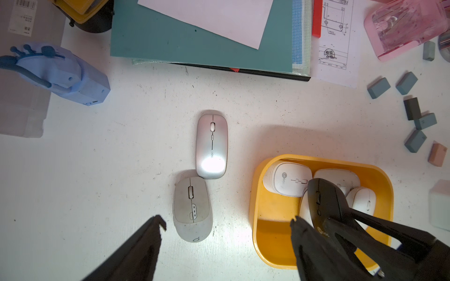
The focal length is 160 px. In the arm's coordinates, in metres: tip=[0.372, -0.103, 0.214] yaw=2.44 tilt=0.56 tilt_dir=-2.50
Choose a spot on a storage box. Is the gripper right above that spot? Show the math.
Storage box: pixel (274, 209)
Spot straight below the gripper: (210, 177)
Error right in the picture ~ 0.125 m
Error up in the picture ~ -0.064 m
Picture right, in the arm's axes = (cos(yaw), sin(yaw)) = (cos(2.44), sin(2.44)) = (-0.764, 0.645)
Picture up, in the arm's axes = (-sin(yaw), cos(yaw)) = (-0.645, -0.764)
Move = error right * picture right + error up * picture up = 0.125 * (-0.764, 0.645) + (-0.064) * (-0.645, -0.764) = (-0.054, 0.130) m
Target = tip + move = (0.372, -0.103) + (-0.054, 0.130) = (0.318, 0.027) m
Distance to move = sqrt((-0.054)**2 + 0.130**2) = 0.141 m
Lined up (within 0.02 m)? 0.141 >= 0.02, so no
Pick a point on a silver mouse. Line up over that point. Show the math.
Silver mouse: pixel (211, 153)
Spot straight below the gripper: (210, 177)
Error right in the picture ~ 0.001 m
Error up in the picture ~ 0.039 m
Picture right, in the arm's axes = (cos(yaw), sin(yaw)) = (cos(2.44), sin(2.44)) = (-0.764, 0.645)
Picture up, in the arm's axes = (-sin(yaw), cos(yaw)) = (-0.645, -0.764)
Move = error right * picture right + error up * picture up = 0.001 * (-0.764, 0.645) + 0.039 * (-0.645, -0.764) = (-0.026, -0.029) m
Target = tip + move = (0.372, -0.103) + (-0.026, -0.029) = (0.346, -0.132) m
Distance to move = sqrt((-0.026)**2 + (-0.029)**2) = 0.039 m
Lined up to begin with (within 0.02 m)? 0.039 >= 0.02, so no
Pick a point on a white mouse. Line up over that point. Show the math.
White mouse: pixel (193, 211)
Spot straight below the gripper: (210, 177)
Error right in the picture ~ -0.029 m
Error up in the picture ~ -0.048 m
Picture right, in the arm's axes = (cos(yaw), sin(yaw)) = (cos(2.44), sin(2.44)) = (-0.764, 0.645)
Picture up, in the arm's axes = (-sin(yaw), cos(yaw)) = (-0.645, -0.764)
Move = error right * picture right + error up * picture up = -0.029 * (-0.764, 0.645) + (-0.048) * (-0.645, -0.764) = (0.053, 0.018) m
Target = tip + move = (0.372, -0.103) + (0.053, 0.018) = (0.425, -0.085) m
Distance to move = sqrt(0.053**2 + 0.018**2) = 0.056 m
Lined up to begin with (within 0.02 m)? 0.056 >= 0.02, so no
